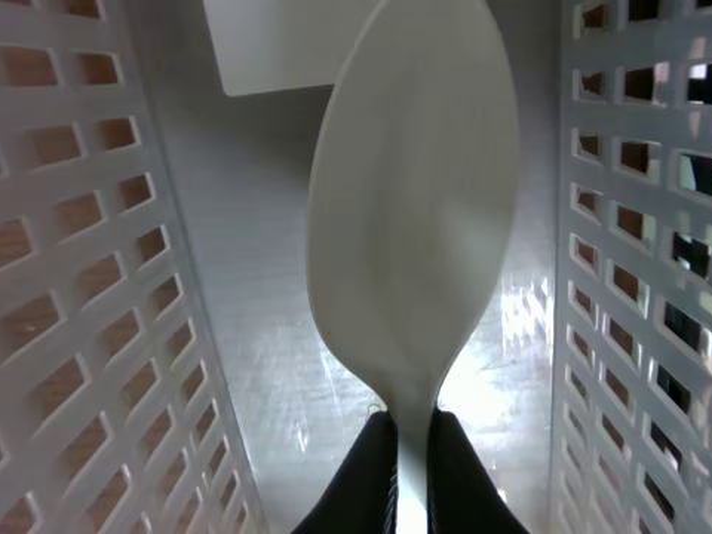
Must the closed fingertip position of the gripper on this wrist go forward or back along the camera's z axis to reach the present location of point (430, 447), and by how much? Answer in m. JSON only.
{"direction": "back", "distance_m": 0.019}

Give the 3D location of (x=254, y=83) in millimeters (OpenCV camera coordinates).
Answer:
(-25, -46, 123)

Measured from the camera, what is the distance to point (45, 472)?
0.088m

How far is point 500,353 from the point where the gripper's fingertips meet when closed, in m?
0.062

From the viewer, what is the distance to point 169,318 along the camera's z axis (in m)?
0.130

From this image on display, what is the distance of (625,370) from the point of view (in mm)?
103

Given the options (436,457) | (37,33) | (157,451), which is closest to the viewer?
(436,457)

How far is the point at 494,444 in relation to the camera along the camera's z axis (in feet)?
0.518

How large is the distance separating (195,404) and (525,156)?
0.113 m

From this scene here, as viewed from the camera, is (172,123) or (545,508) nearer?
(172,123)

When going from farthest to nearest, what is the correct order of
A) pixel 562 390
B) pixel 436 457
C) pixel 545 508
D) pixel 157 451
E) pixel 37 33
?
pixel 545 508 > pixel 562 390 > pixel 157 451 > pixel 37 33 > pixel 436 457

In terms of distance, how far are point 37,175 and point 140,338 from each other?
0.138 feet

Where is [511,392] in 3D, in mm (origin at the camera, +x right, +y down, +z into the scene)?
(50, 40, 150)

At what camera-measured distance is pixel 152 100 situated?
0.416 feet

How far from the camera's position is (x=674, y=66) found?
0.257ft

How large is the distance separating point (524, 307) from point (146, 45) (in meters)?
0.122

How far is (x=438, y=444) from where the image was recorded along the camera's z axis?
0.247 ft

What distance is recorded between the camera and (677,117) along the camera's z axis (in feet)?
0.256

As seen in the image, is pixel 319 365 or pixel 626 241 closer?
pixel 626 241

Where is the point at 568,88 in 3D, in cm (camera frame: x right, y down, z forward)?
(5.3, -4.5, 11.5)

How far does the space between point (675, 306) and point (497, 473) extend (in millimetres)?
103

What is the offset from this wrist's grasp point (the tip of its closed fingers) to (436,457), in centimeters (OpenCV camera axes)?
(0.3, -0.5, -2.4)

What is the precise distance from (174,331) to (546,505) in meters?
0.140

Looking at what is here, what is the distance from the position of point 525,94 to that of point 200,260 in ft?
0.323

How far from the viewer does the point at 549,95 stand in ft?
0.390

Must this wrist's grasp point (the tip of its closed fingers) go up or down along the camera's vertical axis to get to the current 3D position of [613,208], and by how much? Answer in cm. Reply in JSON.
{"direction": "up", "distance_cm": 4.7}

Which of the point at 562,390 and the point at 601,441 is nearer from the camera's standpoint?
the point at 601,441
